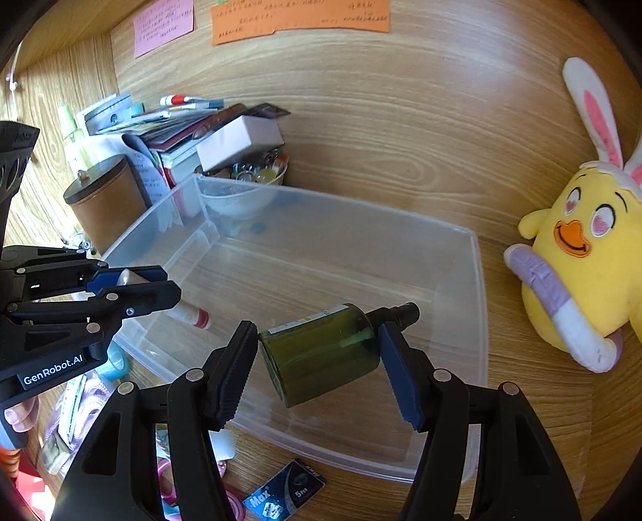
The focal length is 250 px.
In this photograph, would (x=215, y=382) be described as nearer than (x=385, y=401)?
Yes

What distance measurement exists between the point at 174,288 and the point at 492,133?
303mm

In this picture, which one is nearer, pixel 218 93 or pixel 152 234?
pixel 152 234

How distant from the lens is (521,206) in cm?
20.7

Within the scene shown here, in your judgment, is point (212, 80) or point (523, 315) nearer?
point (523, 315)

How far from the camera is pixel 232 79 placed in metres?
0.228

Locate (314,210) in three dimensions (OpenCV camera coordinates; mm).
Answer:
(-1, -44, 192)

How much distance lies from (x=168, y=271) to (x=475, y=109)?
1.117 ft

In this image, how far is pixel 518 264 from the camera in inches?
6.30

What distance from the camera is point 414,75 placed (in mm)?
170

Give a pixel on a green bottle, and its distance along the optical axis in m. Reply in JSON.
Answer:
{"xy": [321, 353], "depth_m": 0.103}

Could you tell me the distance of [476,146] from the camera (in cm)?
19.3

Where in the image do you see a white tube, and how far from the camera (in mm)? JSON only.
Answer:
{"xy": [188, 313], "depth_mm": 156}

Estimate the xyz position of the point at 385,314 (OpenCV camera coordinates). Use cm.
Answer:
(3.8, 2.6, 13.1)

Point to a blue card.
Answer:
(285, 497)

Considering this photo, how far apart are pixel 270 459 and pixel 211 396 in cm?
10.0

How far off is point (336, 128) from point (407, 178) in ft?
0.318

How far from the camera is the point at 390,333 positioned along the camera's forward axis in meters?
0.102

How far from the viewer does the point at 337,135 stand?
247 millimetres

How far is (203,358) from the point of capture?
0.169 metres
